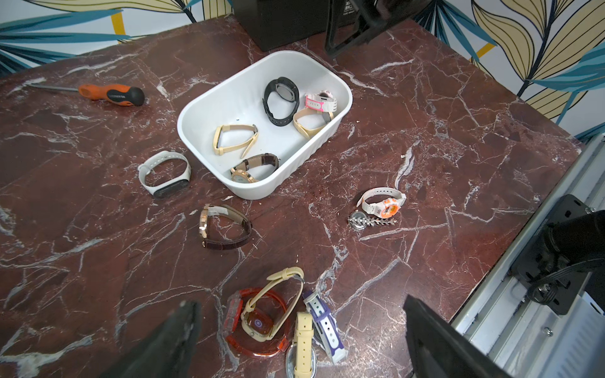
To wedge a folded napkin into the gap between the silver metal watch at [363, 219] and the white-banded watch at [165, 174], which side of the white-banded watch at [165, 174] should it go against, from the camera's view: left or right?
right
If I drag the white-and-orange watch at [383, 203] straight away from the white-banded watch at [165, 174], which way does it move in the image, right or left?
right
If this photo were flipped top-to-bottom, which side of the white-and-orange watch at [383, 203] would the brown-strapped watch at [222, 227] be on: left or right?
left
